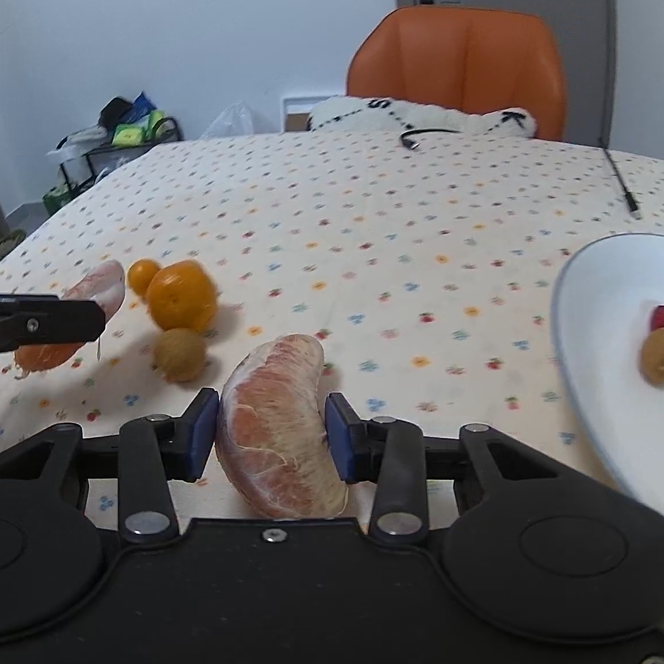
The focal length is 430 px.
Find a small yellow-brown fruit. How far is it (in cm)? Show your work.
Position in the image: (180, 352)
Edge pixels: (180, 328), (180, 382)
Apparent span = 382 - 328 = 54 px
True span ≈ 2.6 cm
Depth = focal length × true span / apparent span = 430 × 2.6 / 54 = 20.7 cm
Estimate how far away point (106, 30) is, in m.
1.63
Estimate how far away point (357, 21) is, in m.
1.38
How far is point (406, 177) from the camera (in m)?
0.36
